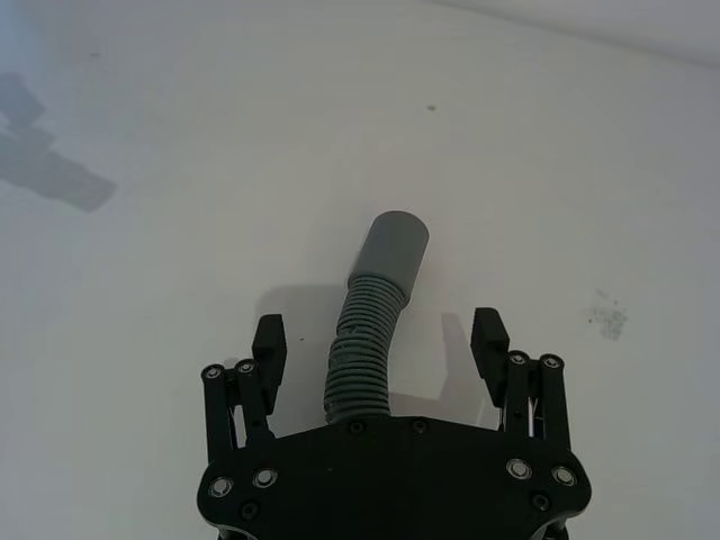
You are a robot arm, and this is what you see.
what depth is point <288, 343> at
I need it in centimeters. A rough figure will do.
17
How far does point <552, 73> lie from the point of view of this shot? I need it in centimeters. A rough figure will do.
29
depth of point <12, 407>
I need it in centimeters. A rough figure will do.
16
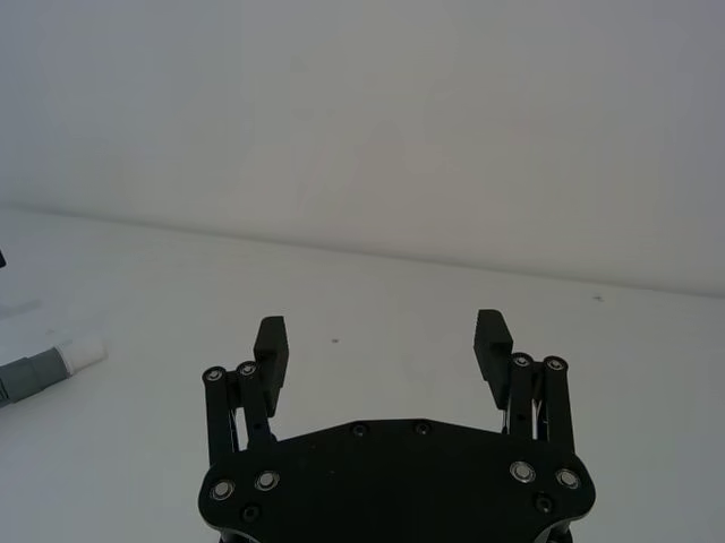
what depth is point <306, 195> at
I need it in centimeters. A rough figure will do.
48
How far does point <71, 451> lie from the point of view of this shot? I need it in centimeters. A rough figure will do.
27
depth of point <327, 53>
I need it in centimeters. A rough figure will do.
40
